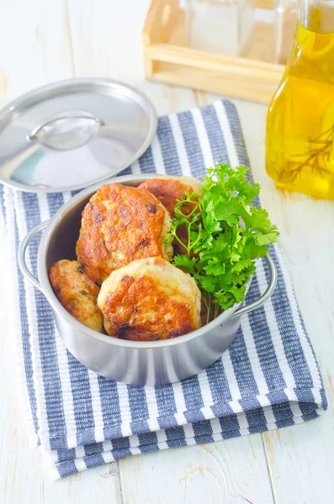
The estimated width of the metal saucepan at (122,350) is 6 in.
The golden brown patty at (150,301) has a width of 3 in.
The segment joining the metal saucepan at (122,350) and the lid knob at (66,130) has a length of 12 in.
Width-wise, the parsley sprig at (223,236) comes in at 3 in.
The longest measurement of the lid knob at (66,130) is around 3 in.
